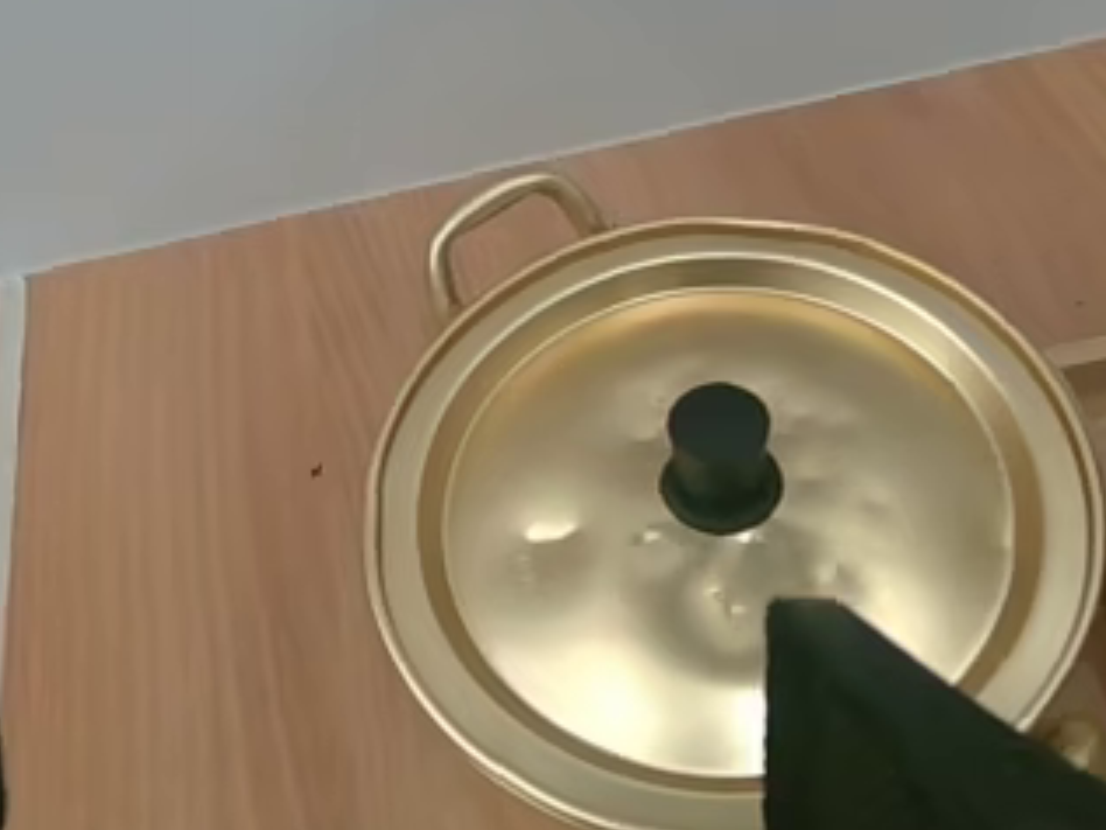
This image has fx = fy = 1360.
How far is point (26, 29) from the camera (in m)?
0.425
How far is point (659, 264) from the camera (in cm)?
36.5
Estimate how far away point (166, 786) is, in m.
0.371
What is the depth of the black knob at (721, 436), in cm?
30.6
